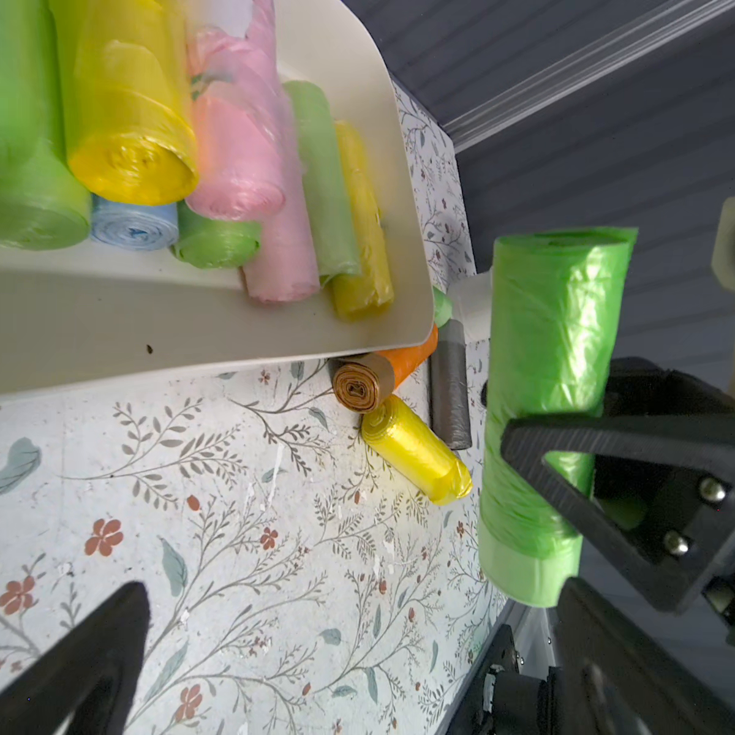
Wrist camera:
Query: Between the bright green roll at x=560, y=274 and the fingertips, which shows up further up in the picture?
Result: the bright green roll at x=560, y=274
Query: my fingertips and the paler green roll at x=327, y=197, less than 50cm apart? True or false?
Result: true
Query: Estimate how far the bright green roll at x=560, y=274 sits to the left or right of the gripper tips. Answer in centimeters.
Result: 6.5cm to the right
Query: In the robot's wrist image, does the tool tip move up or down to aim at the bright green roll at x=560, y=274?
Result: up
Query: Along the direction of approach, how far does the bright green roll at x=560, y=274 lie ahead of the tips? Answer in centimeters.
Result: 6.4cm
